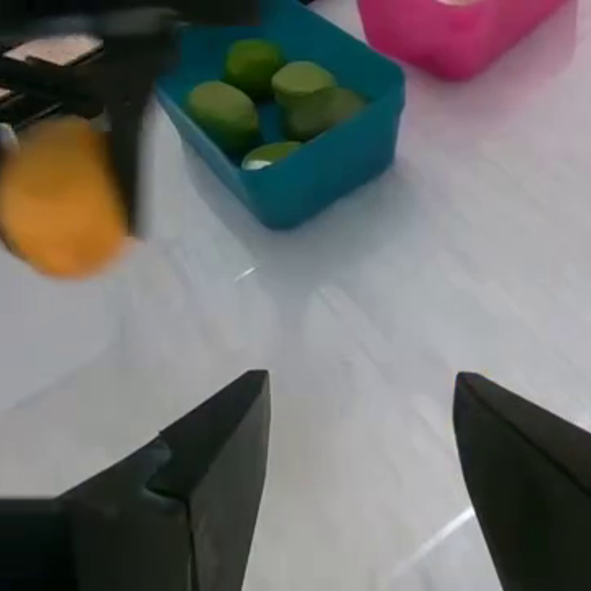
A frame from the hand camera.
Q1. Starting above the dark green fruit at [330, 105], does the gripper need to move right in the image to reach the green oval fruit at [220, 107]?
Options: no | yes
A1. no

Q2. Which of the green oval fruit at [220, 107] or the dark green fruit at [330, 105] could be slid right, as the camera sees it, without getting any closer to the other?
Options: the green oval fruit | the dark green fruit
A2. the dark green fruit

